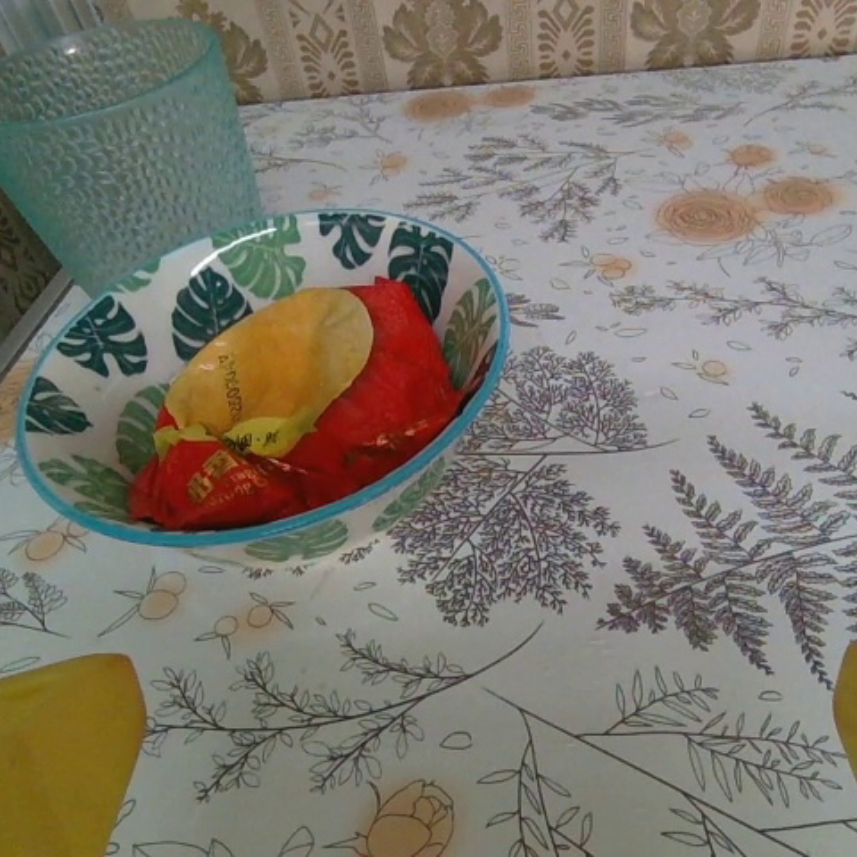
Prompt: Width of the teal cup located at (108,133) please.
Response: About 7.1 centimeters

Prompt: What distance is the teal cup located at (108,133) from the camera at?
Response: About 18.7 centimeters

